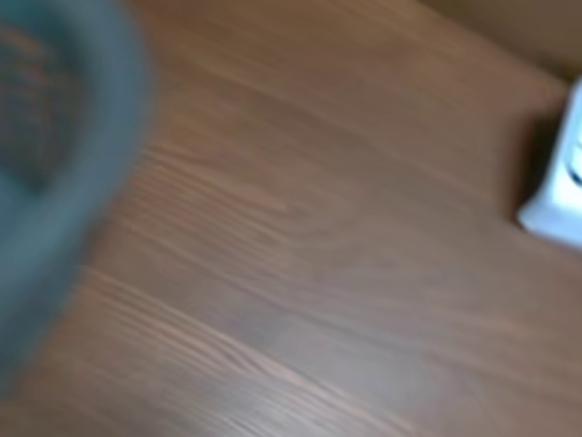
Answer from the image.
[request] How far from the spot at pixel [4, 62] is the spot at pixel [209, 283]? Give it in inches. Round it. Don't use digits.
[reply] ten inches
[request] How far from the spot at pixel [149, 416] is the spot at pixel [321, 161]? Give it in inches. Round it. Don't use digits.
[reply] ten inches
[request] How far from the spot at pixel [178, 217] is the spot at pixel [275, 418]? Give it in inches. Round it. Don't use digits.
[reply] seven inches
[request] I need to know which is nearer the camera, the spot at pixel [149, 416] or the spot at pixel [321, 161].
[reply] the spot at pixel [149, 416]
